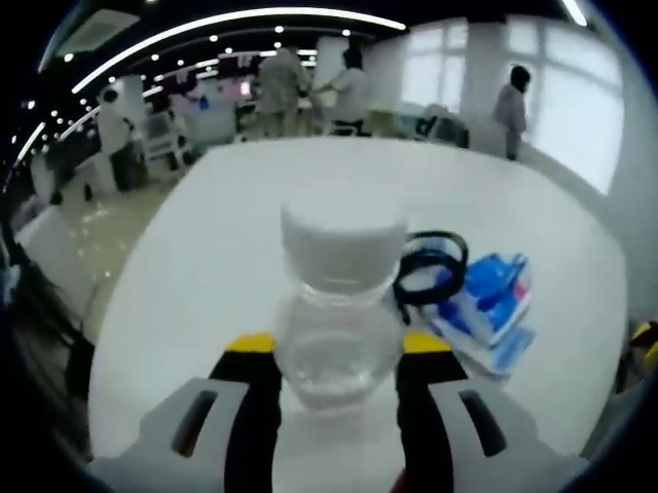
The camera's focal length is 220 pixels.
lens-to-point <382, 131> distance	2738mm.
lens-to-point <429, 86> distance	2820mm.
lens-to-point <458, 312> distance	201mm.
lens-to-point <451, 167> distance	693mm.
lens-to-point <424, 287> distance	252mm.
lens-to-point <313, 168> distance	544mm.
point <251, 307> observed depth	220mm.
